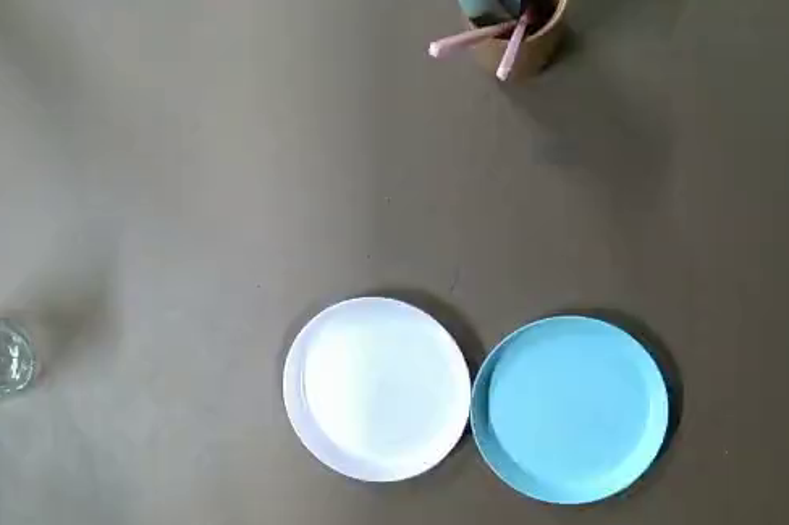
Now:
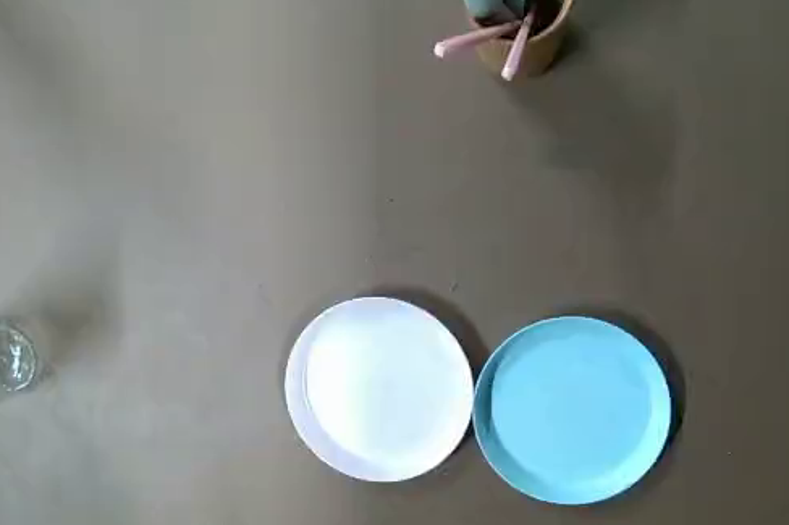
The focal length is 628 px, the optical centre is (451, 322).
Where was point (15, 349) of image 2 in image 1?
[13, 350]
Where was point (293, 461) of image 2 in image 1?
[291, 461]
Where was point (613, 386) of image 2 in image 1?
[611, 386]
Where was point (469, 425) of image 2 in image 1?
[467, 425]
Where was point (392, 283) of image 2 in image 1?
[389, 284]
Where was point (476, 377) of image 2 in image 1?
[473, 377]
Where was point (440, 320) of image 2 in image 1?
[438, 320]
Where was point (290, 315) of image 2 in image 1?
[287, 316]
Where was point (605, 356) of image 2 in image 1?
[602, 356]
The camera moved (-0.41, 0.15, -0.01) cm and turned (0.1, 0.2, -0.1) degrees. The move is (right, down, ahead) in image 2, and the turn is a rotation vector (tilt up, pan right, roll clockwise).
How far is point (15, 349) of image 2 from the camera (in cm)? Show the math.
Same point in image 1: (13, 350)
Lens distortion: small
With the camera's turn undone = (13, 350) rotated by (-0.1, -0.2, 0.1) degrees = (10, 350)
Parallax in x = 10 - 15 = -5 px, too small to triangulate
Estimated depth ~ 65.2 cm
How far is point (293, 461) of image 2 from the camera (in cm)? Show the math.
Same point in image 1: (291, 461)
Lens distortion: small
With the camera's turn undone = (291, 461) rotated by (-0.1, -0.2, 0.1) degrees = (288, 462)
Parallax in x = 288 - 293 = -5 px, too small to triangulate
Estimated depth ~ 64.4 cm
